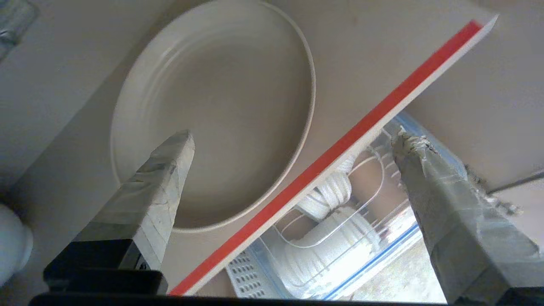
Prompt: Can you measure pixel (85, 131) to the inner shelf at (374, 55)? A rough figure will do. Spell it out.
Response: thirty-two centimetres

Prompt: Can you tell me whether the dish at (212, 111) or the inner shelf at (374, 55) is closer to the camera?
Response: the inner shelf

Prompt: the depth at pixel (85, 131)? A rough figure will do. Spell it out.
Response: thirty-two centimetres

